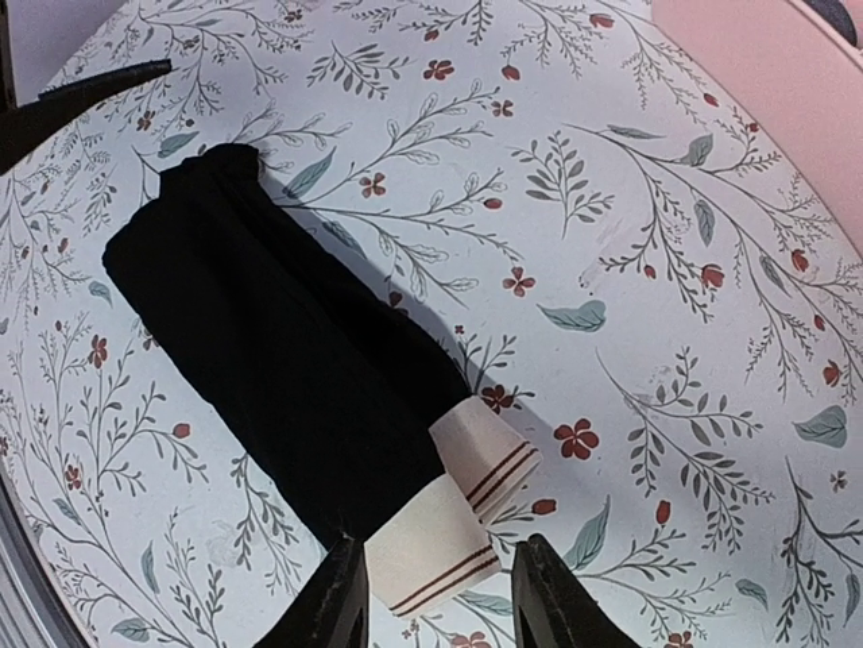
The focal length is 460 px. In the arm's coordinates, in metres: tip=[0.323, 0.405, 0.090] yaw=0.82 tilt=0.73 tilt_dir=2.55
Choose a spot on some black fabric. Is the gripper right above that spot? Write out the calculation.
Black fabric: at (345, 451)
Where the gripper would land: (460, 522)
Error right in the picture ≈ -0.042 m
Error up in the picture ≈ 0.023 m
Picture right, in the arm's axes = (cos(yaw), sin(yaw)) = (cos(0.82), sin(0.82)) = (0.682, 0.731)
Picture up, in the arm's axes = (-sin(yaw), cos(yaw)) = (-0.731, 0.682)
Move = error right × picture right + error up × picture up = -0.042 × (0.682, 0.731) + 0.023 × (-0.731, 0.682) = (-0.045, -0.015) m
Target = tip + move = (0.323, 0.405) + (-0.045, -0.015) = (0.278, 0.390) m
Distance to move = √((-0.045)² + (-0.015)²) = 0.047 m
Lined up (within 0.02 m)? 0.047 ≥ 0.02, so no
